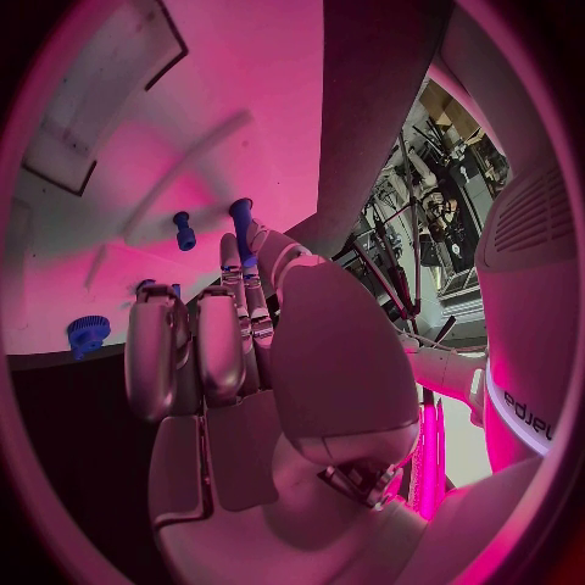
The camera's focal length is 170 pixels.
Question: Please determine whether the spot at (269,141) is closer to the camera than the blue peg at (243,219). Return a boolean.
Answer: true

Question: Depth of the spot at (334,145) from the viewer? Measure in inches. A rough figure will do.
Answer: 5 inches.

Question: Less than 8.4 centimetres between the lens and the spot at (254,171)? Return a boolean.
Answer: false

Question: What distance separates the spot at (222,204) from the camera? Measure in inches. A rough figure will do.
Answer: The spot at (222,204) sits about 5 inches away.

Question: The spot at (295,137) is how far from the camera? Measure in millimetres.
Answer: Its depth is about 103 millimetres.

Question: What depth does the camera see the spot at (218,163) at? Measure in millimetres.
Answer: Roughly 87 millimetres from the viewpoint.

